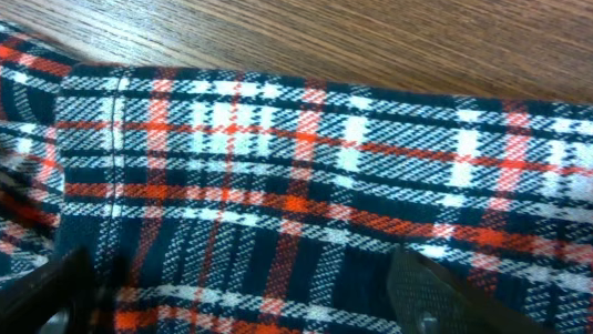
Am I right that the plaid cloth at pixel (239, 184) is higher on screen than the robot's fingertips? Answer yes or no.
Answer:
Yes
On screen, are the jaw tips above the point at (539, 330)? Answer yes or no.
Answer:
Yes
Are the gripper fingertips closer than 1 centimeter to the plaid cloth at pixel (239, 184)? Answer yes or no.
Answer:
No
